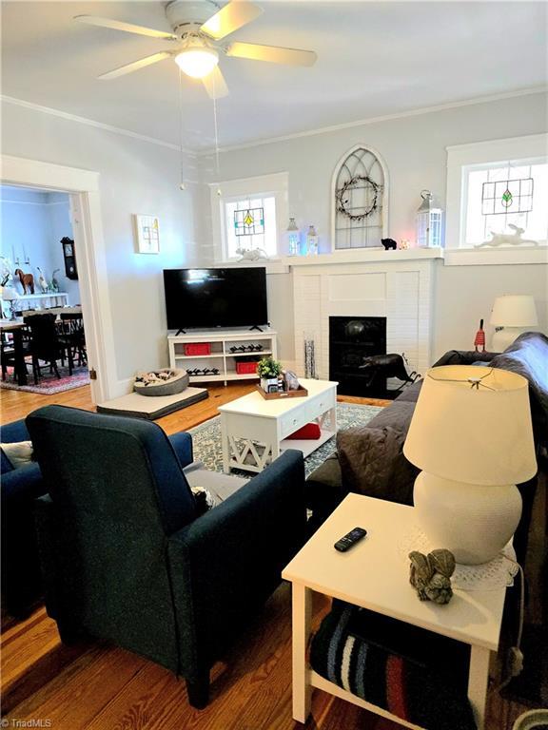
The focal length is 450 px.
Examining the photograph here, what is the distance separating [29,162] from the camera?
3.81 metres

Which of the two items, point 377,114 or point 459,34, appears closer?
point 459,34

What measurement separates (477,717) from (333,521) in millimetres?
592

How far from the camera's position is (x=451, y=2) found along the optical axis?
2.50 metres

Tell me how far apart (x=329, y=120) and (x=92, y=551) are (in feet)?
14.8

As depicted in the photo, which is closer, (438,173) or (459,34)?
(459,34)

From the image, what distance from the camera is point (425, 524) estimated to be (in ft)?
4.16

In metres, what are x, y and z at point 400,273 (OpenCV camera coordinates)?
(1.29, -0.94, 4.62)

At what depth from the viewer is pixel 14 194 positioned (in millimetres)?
8352

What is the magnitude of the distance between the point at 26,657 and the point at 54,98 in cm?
395

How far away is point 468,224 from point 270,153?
2.35 meters

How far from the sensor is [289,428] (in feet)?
9.46

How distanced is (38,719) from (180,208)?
5.10 metres

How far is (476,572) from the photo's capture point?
3.98ft

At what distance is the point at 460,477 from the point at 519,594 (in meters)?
0.62

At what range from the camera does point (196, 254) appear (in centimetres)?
585

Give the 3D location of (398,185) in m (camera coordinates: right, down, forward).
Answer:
(1.27, -1.83, 4.61)

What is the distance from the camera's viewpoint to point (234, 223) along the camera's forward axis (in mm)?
5742

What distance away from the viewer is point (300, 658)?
1.33m

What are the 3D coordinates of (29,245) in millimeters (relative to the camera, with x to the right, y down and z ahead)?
(-4720, -2300, 8711)

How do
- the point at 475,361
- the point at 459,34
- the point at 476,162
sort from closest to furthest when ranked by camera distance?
the point at 459,34
the point at 475,361
the point at 476,162

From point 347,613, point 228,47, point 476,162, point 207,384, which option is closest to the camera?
point 347,613

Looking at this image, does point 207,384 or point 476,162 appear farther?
point 207,384
